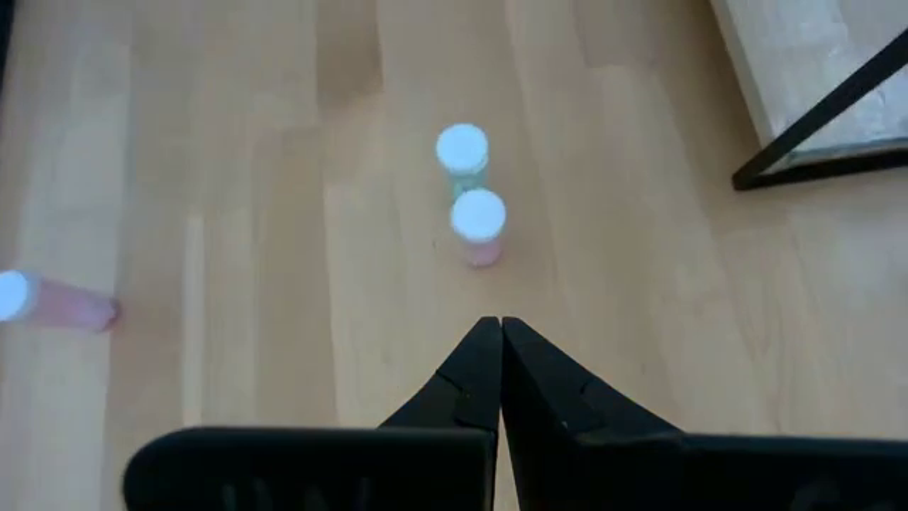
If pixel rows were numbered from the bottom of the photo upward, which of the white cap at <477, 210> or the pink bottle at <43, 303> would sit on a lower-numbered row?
the pink bottle

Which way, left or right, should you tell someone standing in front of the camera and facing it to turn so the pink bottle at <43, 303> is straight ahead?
right

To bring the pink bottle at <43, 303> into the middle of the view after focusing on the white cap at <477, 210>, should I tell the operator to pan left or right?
left

